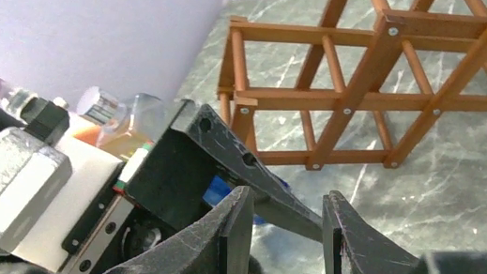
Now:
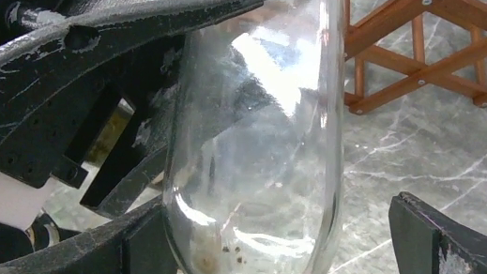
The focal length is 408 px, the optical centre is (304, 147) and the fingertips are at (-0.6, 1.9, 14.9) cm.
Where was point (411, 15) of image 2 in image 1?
[390, 50]
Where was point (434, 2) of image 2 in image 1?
[401, 29]
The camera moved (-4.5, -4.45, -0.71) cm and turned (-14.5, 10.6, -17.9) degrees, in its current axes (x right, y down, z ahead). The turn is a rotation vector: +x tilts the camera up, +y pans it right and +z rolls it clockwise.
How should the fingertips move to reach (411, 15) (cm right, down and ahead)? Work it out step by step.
Same point in image 1: (390, 50)
Lens distortion: small
With the camera's turn undone = (390, 50) rotated by (14.5, -10.6, 17.9) degrees = (362, -40)
Disparity in y = -40 - 15 = -55 px
Pixels from centre = -40 - 147 = -187 px
Depth = (focal length * move down - pixels from centre * move ahead) / disparity = (408 * (-4.45) - (-187) * (-0.71)) / (-55) = (-1815.6 - 132.77) / (-55) = -1948.37 / (-55) = 35.4 cm
Right of the camera = (x - centre x) * depth / focal length = (411 - 304) * 35.4 / 408 = 9.3 cm
Down from the camera = (y - centre y) * depth / focal length = (15 - 147) * 35.4 / 408 = -11.5 cm
Offset = (right, down, depth) - fingertips = (9.3, -11.5, 35.4) - (-0.6, 1.9, 14.9) = (9.9, -13.4, 20.5) cm
Between the fingers? no
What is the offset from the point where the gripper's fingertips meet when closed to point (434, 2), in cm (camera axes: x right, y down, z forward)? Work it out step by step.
Same point in image 1: (401, 29)
Lens distortion: small
With the camera's turn undone = (401, 29) rotated by (14.5, -10.6, 17.9) degrees = (380, -58)
Disparity in y = -58 - 2 = -60 px
Pixels from centre = -58 - 147 = -205 px
Depth = (focal length * move down - pixels from centre * move ahead) / disparity = (408 * (-4.45) - (-205) * (-0.71)) / (-60) = (-1815.6 - 145.55) / (-60) = -1961.15 / (-60) = 32.7 cm
Right of the camera = (x - centre x) * depth / focal length = (434 - 304) * 32.7 / 408 = 10.4 cm
Down from the camera = (y - centre y) * depth / focal length = (2 - 147) * 32.7 / 408 = -11.6 cm
Offset = (right, down, depth) - fingertips = (10.4, -11.6, 32.7) - (-0.6, 1.9, 14.9) = (11.0, -13.5, 17.8) cm
Between the fingers? no
